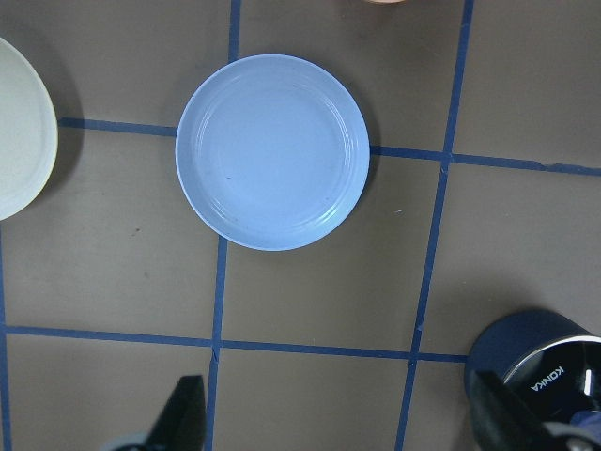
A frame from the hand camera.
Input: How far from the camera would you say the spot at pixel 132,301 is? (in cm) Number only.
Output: 50.7
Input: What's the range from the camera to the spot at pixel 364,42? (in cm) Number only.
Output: 45.9
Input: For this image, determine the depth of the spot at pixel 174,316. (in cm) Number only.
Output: 51.3
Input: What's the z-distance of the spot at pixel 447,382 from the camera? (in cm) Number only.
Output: 54.7
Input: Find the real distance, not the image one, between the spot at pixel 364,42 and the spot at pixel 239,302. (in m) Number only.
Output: 0.319
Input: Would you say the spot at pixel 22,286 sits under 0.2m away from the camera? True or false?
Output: False.
